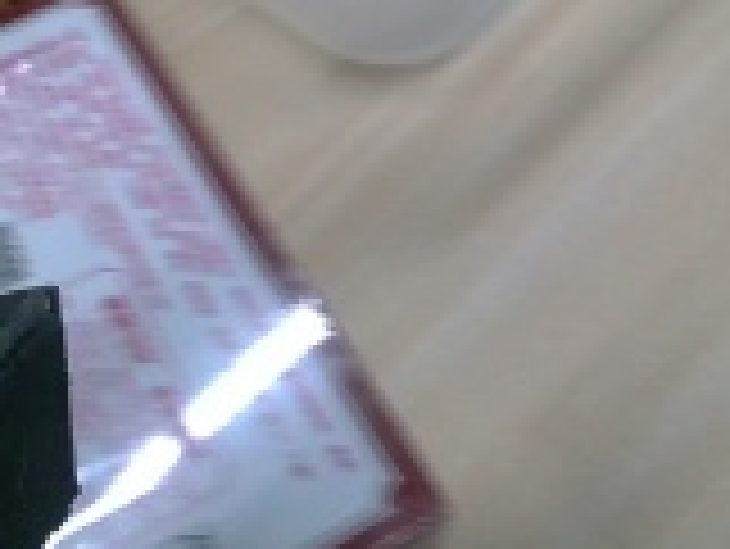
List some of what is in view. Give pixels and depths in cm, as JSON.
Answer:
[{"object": "red packet", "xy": [102, 351], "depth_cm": 14.8}]

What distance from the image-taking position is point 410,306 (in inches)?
6.60

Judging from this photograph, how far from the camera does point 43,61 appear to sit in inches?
6.77

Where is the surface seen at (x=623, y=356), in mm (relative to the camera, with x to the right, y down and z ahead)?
(43, 14, 163)

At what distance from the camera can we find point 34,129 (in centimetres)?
16.6

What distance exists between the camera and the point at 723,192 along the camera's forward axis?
0.584 feet

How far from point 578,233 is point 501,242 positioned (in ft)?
0.05

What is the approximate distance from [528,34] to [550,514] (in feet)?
0.32

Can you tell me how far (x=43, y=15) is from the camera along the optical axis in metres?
0.18

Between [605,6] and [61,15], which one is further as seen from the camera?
[605,6]

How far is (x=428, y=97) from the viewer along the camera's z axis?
7.45 inches

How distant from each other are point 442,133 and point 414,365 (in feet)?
0.16

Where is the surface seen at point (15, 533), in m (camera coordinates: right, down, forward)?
(-0.029, 0.022, 0.082)

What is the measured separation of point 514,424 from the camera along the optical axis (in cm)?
15.7

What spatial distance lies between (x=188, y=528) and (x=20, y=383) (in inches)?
2.38

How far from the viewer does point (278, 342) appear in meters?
0.15

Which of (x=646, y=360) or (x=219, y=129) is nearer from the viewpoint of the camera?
(x=646, y=360)
